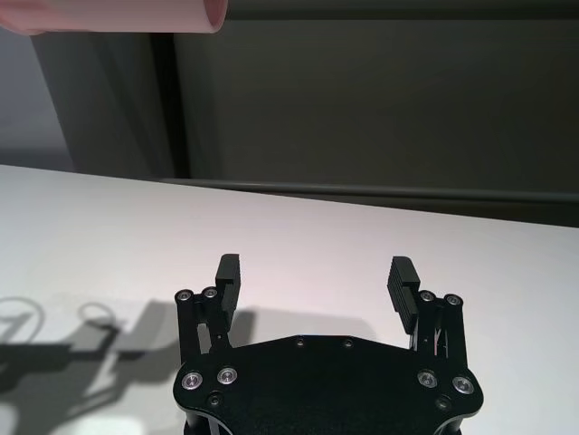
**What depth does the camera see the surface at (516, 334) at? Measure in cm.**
27.4 cm.

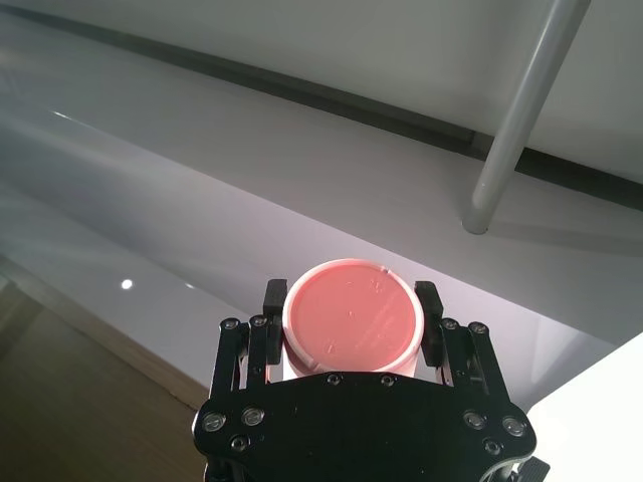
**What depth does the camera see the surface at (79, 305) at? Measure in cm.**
124.2 cm.

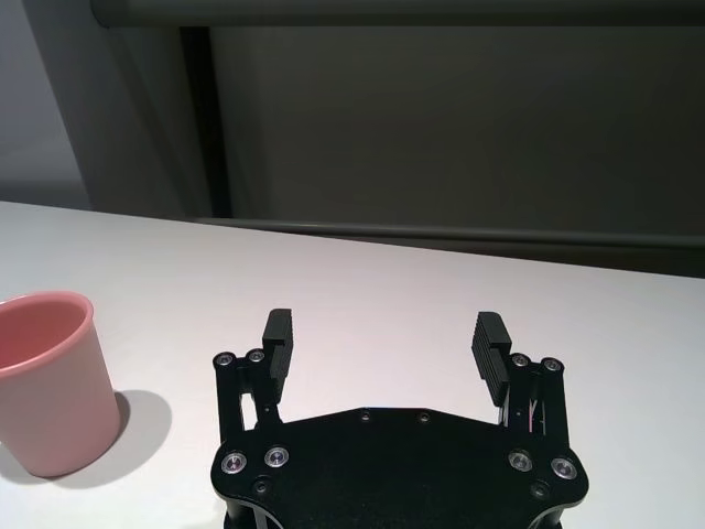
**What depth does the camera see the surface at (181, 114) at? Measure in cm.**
86.9 cm.

